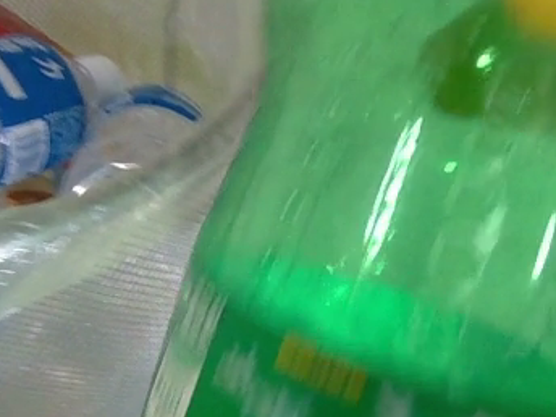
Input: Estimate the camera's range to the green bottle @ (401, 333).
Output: 6.6 centimeters
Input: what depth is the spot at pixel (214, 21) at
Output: 30.7 centimeters
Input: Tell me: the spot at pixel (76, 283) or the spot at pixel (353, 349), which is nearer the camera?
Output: the spot at pixel (353, 349)
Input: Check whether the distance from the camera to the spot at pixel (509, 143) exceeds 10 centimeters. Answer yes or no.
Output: no
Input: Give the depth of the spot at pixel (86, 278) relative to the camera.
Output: 18.7 centimeters
